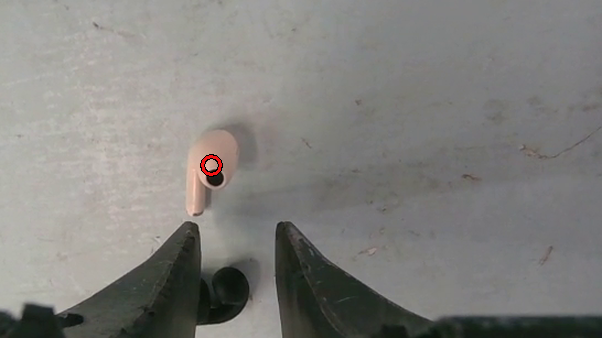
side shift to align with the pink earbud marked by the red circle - left 0.3 in
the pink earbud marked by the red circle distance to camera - 5.5 in
